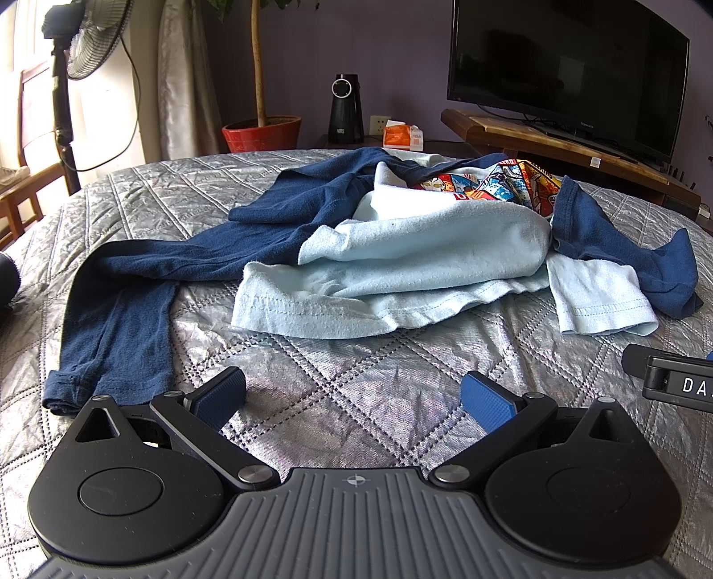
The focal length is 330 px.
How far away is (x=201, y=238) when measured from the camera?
0.862 feet

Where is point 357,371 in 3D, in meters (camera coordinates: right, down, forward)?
(0.001, 0.036, 0.162)

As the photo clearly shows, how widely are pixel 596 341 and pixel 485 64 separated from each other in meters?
1.001

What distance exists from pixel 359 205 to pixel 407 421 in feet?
0.676

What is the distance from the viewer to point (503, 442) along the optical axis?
0.068 metres

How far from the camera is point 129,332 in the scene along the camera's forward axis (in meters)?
0.170

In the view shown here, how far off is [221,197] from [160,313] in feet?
0.662

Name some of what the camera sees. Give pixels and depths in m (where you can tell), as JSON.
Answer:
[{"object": "red pot", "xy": [263, 134], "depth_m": 0.852}, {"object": "silver quilted bed", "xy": [339, 383], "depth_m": 0.156}, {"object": "television", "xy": [566, 71], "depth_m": 0.740}, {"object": "fan", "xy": [85, 45]}, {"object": "black speaker", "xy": [346, 107], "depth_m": 0.982}, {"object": "orange tissue box", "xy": [403, 136], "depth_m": 0.981}]

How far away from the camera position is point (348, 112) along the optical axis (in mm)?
994

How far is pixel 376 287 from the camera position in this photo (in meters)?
0.200

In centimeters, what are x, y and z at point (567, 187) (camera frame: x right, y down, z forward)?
(19.6, -10.3, 25.0)

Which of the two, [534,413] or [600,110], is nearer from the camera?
[534,413]

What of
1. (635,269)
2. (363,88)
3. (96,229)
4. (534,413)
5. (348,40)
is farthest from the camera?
(363,88)

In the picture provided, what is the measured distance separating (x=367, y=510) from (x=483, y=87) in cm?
113.0

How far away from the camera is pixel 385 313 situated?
0.603 ft

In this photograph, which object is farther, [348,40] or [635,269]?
[348,40]

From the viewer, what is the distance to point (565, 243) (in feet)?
0.705

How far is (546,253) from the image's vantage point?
213mm
